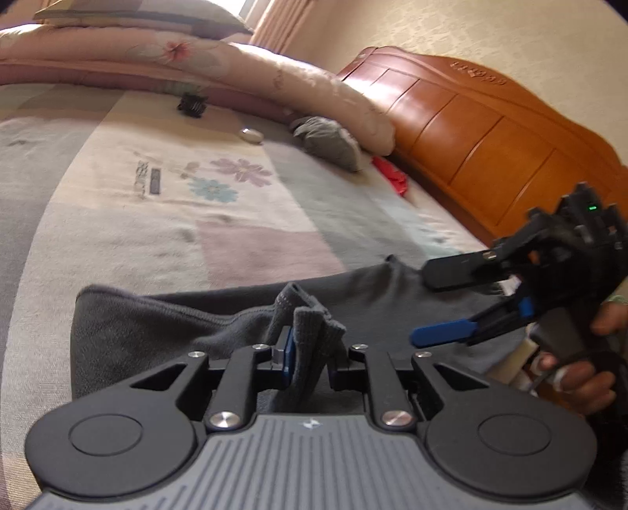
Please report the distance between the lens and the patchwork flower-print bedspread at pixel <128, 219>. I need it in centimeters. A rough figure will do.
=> The depth is 25 cm.
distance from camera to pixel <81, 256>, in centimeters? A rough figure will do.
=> The depth is 19 cm.
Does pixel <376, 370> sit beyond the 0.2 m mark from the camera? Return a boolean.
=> False
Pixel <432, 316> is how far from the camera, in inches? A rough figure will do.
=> It's roughly 14 in from the lens.
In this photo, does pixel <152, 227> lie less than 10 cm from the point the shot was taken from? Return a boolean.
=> False
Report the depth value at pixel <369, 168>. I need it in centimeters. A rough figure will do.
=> That's 91 cm.
